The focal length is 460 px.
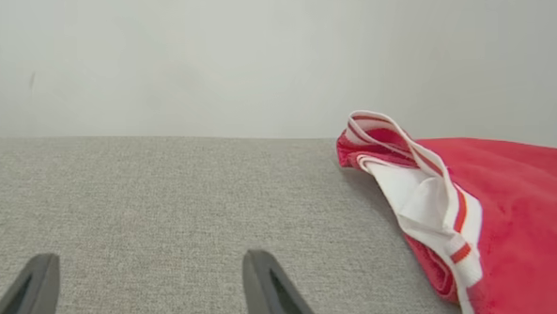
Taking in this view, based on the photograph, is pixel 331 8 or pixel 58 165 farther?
pixel 331 8

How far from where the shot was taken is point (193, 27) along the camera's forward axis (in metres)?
0.516

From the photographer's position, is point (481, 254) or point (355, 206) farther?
point (355, 206)

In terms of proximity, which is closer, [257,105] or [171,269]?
[171,269]

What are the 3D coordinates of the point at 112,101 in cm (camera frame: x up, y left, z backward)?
(6.8, 18.9, -52.9)

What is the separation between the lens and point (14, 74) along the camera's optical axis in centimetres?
50.0

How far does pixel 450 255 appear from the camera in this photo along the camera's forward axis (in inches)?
7.50

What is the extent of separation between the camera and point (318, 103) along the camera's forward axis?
565 mm

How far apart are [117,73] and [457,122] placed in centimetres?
38.7

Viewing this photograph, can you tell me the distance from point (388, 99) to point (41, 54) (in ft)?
1.270

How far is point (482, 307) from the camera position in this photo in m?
0.184

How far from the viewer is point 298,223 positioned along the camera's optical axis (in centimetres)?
25.6

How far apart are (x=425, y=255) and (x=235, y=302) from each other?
3.84 inches

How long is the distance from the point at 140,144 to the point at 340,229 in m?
0.173

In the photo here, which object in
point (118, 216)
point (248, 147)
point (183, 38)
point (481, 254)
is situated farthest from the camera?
point (183, 38)

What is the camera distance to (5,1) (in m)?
0.473

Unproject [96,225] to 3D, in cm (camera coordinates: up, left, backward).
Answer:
(-3.3, 9.3, -22.7)

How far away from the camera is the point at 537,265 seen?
0.201 m

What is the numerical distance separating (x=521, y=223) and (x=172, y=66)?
0.396m

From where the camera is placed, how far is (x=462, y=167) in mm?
274

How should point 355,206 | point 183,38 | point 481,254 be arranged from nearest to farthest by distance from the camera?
point 481,254
point 355,206
point 183,38

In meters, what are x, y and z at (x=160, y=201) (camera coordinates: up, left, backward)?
(-0.024, 0.066, -0.259)
